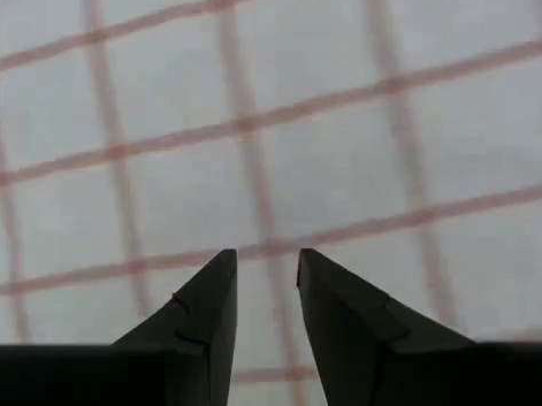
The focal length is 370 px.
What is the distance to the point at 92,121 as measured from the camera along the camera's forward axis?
18.4 centimetres

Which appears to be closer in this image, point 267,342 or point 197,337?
point 197,337

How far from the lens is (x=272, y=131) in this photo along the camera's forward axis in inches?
7.08

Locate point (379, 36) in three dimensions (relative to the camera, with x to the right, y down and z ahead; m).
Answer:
(0.048, -0.075, 0.172)

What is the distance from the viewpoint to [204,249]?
181 millimetres

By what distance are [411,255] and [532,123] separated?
73 millimetres

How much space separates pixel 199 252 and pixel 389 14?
0.14 metres

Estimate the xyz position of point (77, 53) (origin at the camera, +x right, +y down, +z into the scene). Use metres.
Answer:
(-0.100, -0.077, 0.183)

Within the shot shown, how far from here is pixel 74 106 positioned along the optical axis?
0.18m

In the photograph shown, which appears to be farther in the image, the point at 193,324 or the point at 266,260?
the point at 266,260

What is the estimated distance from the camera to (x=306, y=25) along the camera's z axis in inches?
6.92

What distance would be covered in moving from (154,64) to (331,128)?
0.09 meters

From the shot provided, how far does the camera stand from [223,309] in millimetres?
69

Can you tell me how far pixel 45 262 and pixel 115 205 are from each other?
50 mm

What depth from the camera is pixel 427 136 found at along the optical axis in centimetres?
16.8

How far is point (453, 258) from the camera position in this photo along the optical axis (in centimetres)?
16.8

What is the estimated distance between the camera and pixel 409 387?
0.05 meters

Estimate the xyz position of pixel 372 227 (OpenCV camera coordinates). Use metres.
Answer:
(0.046, 0.011, 0.175)

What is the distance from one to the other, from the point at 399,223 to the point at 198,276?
0.384 feet

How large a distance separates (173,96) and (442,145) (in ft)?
0.41

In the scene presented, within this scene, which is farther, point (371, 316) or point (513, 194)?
point (513, 194)
